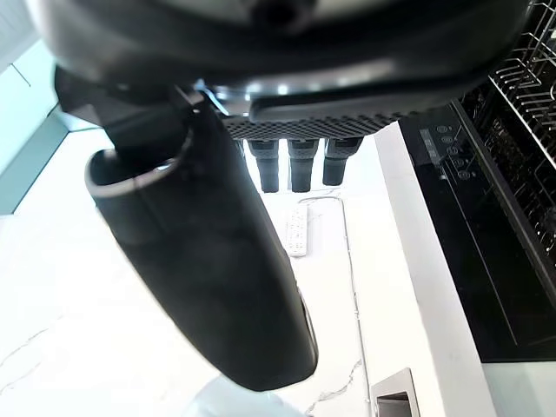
Is it the case that pixel 340,164 lies farther from the camera than pixel 526,381?
[A] No [B] Yes
A
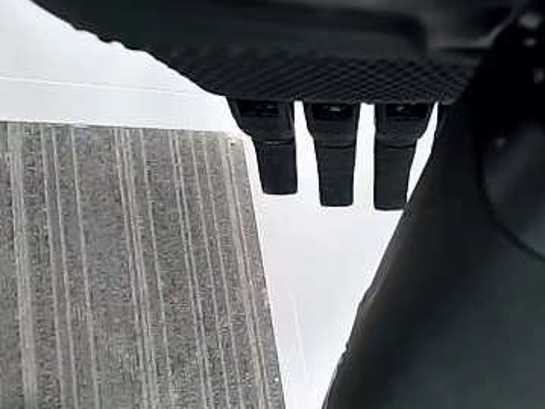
Is it the case that pixel 195,60 lies farther from the camera than pixel 284,210?
[A] No [B] Yes
A
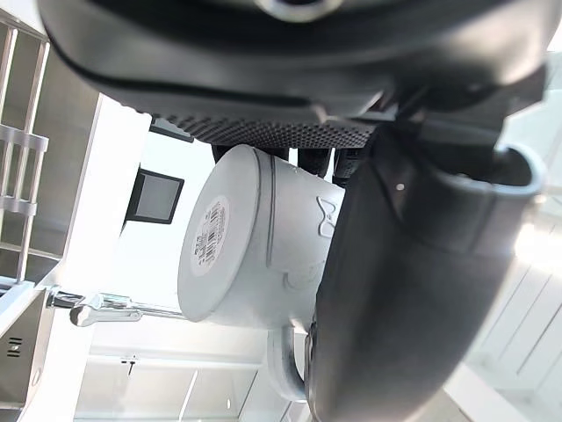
Is it the case that pixel 302,327 lies farther from the camera than pixel 334,326?
[A] No [B] Yes
B
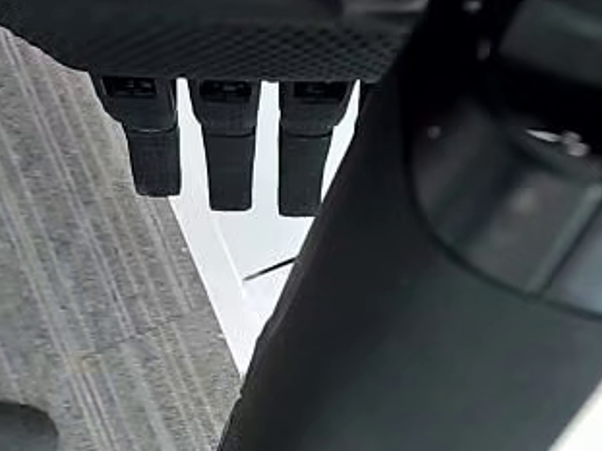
Is it the case that pixel 8,210 lies farther from the camera than pixel 533,28?
[A] No [B] Yes
B
